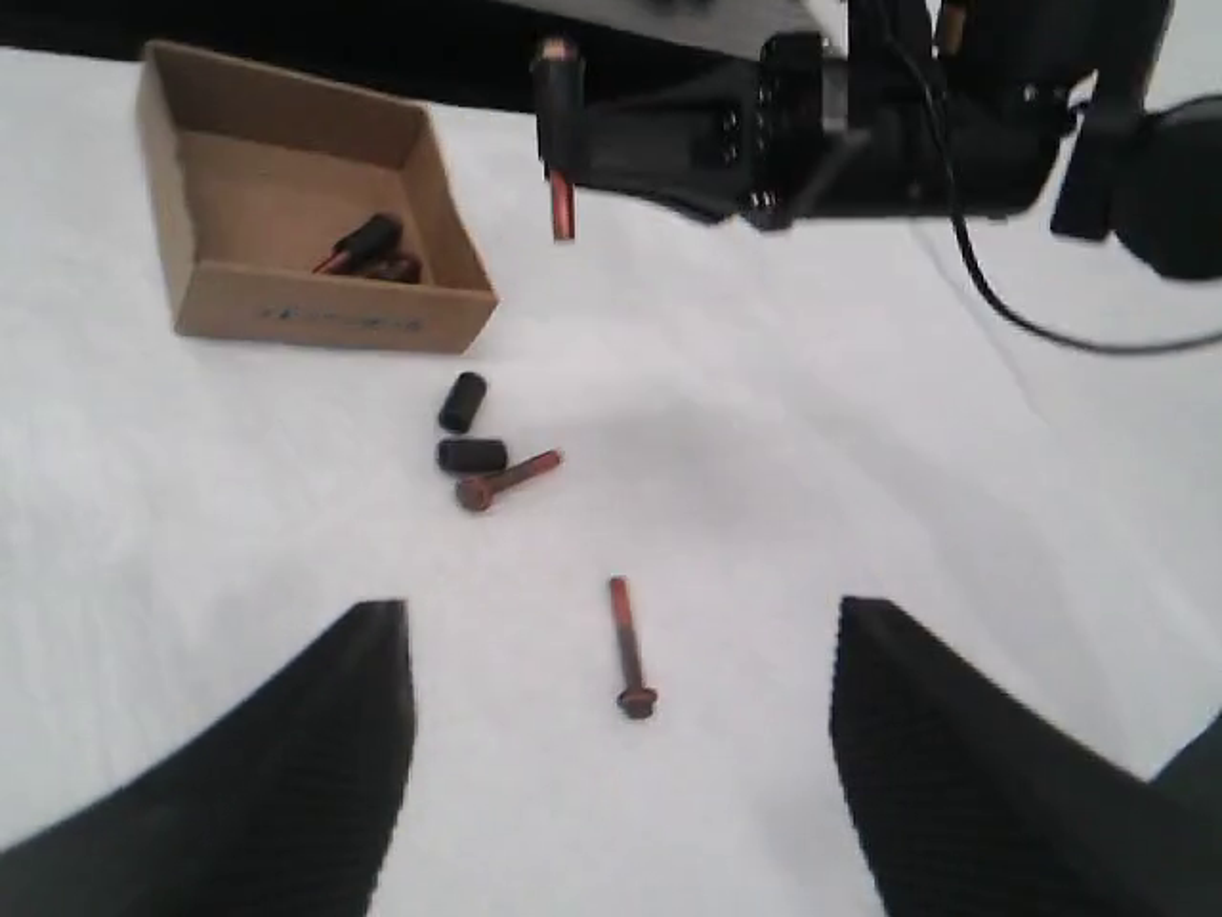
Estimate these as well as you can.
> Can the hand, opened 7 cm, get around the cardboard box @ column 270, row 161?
No.
